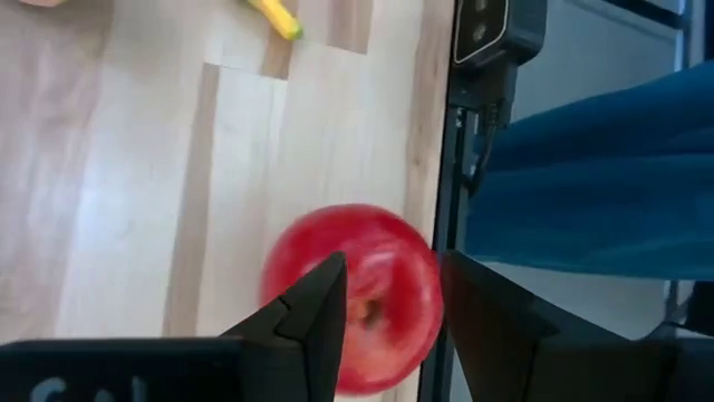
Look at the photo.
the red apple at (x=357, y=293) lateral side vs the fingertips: left
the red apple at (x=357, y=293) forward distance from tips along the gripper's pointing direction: 25 millimeters
